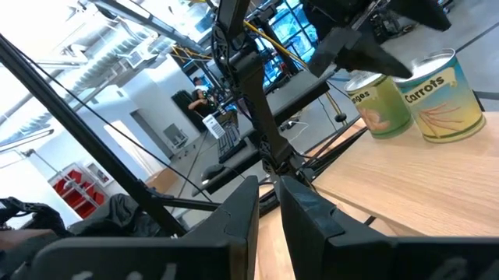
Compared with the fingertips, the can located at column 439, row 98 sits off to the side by 216 millimetres to the right.
